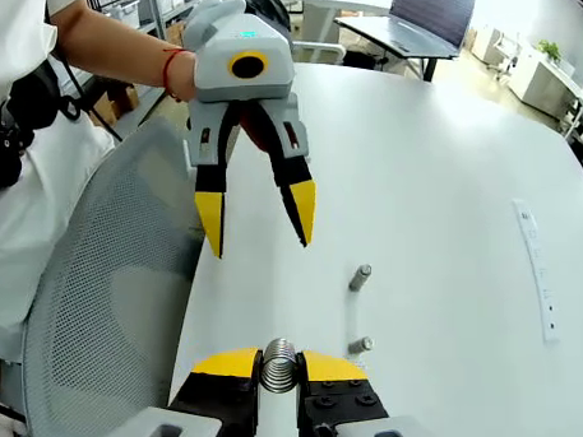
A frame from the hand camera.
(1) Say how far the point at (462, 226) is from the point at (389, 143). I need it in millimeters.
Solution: 210
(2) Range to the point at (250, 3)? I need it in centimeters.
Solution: 87.2
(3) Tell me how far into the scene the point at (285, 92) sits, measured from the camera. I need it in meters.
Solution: 0.206
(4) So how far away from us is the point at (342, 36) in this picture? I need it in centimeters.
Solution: 283.4
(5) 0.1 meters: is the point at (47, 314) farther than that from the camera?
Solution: Yes
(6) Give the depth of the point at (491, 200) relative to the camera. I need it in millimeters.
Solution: 424
